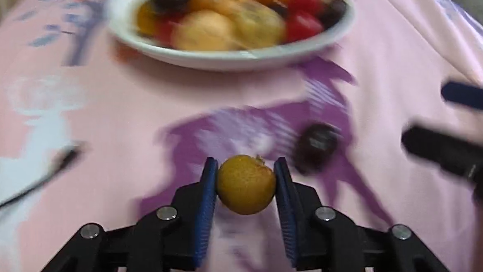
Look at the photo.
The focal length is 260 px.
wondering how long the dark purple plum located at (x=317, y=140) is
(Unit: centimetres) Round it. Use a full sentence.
The estimate for the length of the dark purple plum located at (x=317, y=140) is 3cm.
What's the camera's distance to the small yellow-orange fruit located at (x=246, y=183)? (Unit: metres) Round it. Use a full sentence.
Relative to the camera, the small yellow-orange fruit located at (x=246, y=183) sits at a depth of 0.11m.
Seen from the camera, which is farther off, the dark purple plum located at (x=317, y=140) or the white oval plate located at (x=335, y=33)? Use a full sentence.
In terms of distance to the camera, between the dark purple plum located at (x=317, y=140) and the white oval plate located at (x=335, y=33) the larger belongs to the white oval plate.
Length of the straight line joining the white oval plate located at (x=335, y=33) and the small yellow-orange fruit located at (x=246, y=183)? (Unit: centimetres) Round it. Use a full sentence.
The straight-line distance between the white oval plate located at (x=335, y=33) and the small yellow-orange fruit located at (x=246, y=183) is 14cm.
